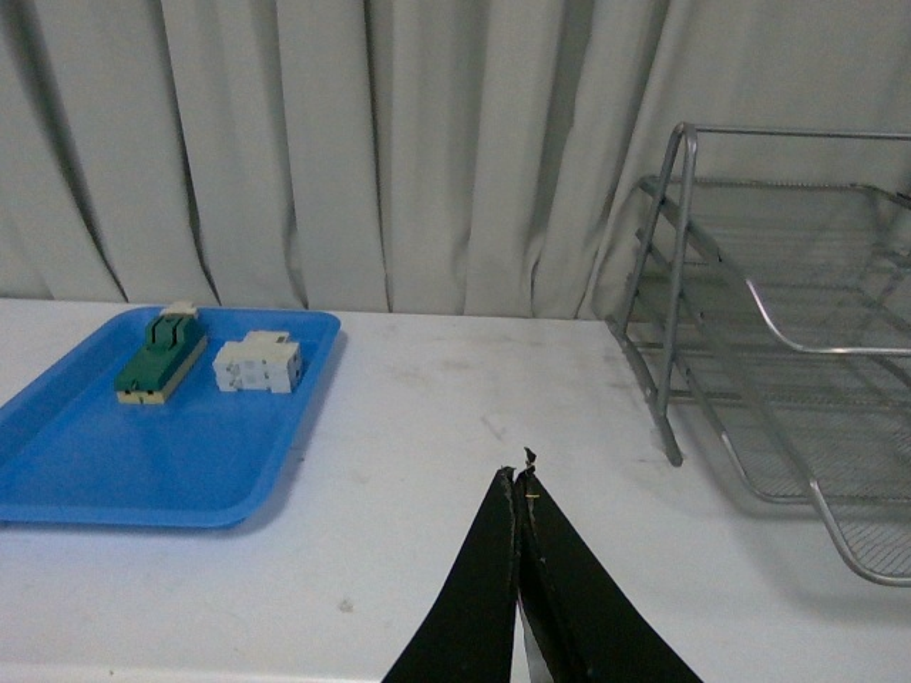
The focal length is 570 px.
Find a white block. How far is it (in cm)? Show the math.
Position in the image: (259, 363)
Opposite edges: (215, 360), (301, 363)
Span in pixels = √((301 − 215)² + (363 − 360)²) = 86 px
Real span ≈ 8.2 cm
Distance = focal length × real span ÷ span in pixels = 570 × 8.2 ÷ 86 = 54.3 cm
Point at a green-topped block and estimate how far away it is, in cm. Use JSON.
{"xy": [160, 355], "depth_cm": 57.1}
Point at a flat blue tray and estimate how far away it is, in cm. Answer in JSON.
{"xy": [86, 457], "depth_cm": 48.8}
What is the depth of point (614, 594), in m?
0.070
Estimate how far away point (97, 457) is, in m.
0.488
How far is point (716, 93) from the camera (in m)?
0.569
